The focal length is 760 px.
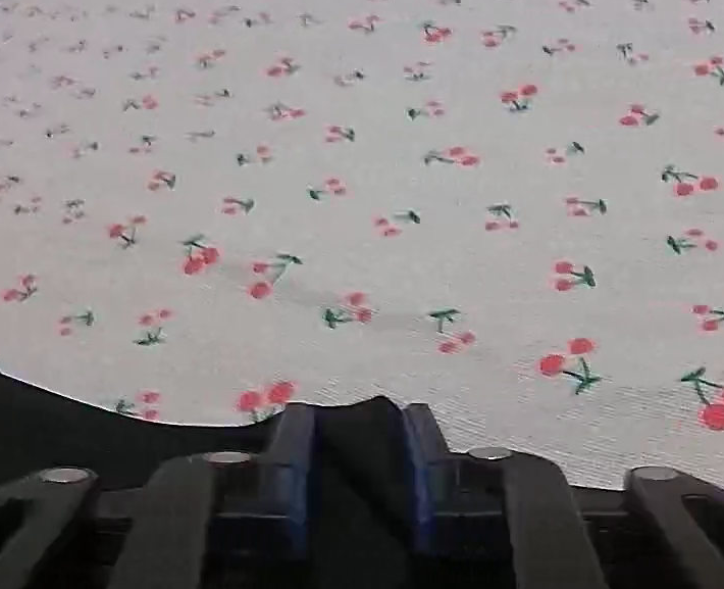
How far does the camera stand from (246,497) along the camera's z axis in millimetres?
91

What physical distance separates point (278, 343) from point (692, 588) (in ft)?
0.473

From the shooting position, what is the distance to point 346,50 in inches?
12.11

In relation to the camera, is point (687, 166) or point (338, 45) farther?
point (338, 45)

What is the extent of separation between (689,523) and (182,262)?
0.599 ft

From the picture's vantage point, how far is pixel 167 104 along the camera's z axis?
0.311 m

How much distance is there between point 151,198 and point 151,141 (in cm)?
4.3

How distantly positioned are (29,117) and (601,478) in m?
0.308

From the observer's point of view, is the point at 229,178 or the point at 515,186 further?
the point at 229,178

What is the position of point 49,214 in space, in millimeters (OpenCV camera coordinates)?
(-118, -29, 268)

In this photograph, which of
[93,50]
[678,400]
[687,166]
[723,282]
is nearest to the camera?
[678,400]

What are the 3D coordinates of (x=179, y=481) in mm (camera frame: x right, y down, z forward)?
(-22, 22, 87)

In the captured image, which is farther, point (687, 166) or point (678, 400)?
point (687, 166)

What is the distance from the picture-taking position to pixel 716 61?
0.248 metres

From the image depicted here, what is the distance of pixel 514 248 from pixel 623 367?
0.051 meters

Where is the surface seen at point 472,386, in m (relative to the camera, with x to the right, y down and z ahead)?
(0.025, 0.021, 0.173)

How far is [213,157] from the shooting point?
0.271 metres

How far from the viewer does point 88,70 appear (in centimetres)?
35.9

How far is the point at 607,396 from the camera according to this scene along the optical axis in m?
0.162

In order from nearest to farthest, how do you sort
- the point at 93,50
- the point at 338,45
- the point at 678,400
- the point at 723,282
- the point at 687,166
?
the point at 678,400 → the point at 723,282 → the point at 687,166 → the point at 338,45 → the point at 93,50

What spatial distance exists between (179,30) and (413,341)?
0.825ft

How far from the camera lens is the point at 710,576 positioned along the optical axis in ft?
0.212

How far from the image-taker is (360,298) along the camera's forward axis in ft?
0.664
